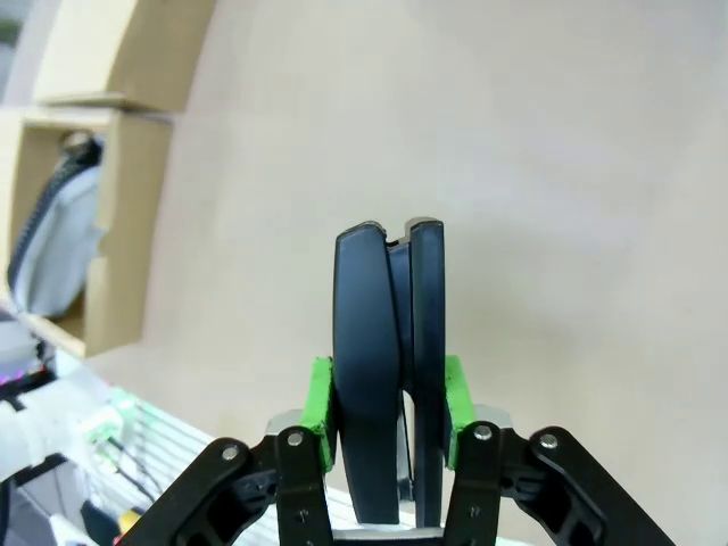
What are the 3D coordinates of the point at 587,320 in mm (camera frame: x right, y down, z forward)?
(179, 30, 297)

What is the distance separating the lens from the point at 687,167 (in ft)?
0.841

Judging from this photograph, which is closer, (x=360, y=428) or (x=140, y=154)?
(x=360, y=428)

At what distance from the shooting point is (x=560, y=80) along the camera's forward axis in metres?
0.278

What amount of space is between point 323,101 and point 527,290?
0.231m

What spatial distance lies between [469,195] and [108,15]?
35.8 cm

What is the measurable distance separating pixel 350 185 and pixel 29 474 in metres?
2.334

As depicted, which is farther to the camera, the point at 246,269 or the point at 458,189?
the point at 246,269

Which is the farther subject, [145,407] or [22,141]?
[145,407]

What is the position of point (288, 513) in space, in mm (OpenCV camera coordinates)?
(-17, 52, 82)

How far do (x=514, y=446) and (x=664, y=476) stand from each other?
334mm

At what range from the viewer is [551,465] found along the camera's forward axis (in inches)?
3.59

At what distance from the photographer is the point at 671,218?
0.267 m

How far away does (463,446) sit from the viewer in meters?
0.102

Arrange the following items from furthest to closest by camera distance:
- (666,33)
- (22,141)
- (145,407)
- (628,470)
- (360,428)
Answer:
(145,407) → (22,141) → (628,470) → (666,33) → (360,428)

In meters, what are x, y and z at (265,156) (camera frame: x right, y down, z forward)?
(-0.088, -0.113, 0.353)

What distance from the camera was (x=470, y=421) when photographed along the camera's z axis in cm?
11.1

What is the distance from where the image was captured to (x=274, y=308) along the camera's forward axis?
37.0 centimetres

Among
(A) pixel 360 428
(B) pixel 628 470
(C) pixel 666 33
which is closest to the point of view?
(A) pixel 360 428

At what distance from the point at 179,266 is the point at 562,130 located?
1.231 ft

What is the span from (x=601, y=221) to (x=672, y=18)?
0.212 m

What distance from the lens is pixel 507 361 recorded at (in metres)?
0.319

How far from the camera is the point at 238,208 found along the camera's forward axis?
36.7 cm
